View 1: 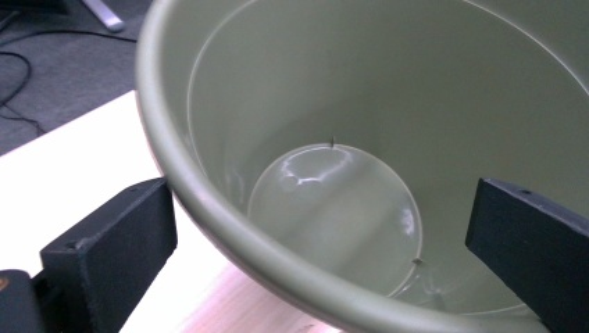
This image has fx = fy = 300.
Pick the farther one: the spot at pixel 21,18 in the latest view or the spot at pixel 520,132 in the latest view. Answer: spot at pixel 21,18 in the latest view
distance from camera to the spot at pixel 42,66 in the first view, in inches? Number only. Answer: 50.3
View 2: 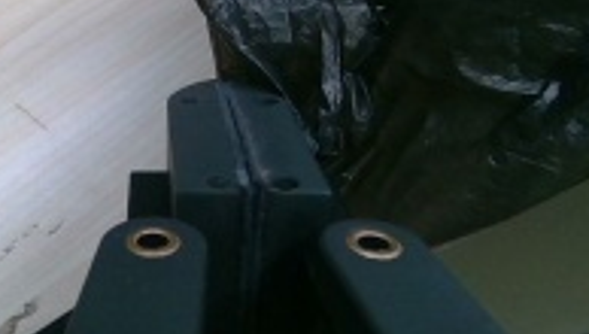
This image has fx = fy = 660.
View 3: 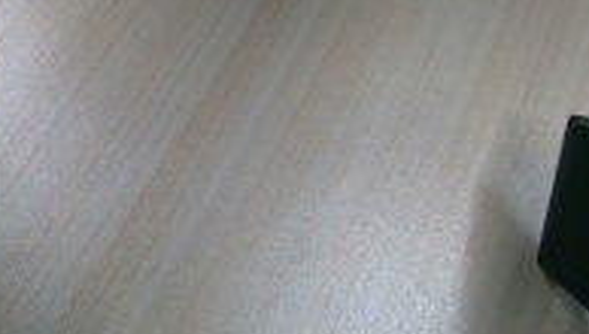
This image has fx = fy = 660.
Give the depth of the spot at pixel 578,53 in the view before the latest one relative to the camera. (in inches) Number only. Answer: 4.2
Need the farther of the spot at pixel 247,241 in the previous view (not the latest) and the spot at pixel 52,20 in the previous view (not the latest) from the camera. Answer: spot at pixel 52,20 in the previous view (not the latest)
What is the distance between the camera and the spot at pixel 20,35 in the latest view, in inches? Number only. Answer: 4.1
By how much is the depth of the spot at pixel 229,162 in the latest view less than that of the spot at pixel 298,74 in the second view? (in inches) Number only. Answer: 1.0
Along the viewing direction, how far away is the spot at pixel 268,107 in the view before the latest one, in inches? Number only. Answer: 4.4
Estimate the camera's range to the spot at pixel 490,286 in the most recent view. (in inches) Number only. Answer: 4.1
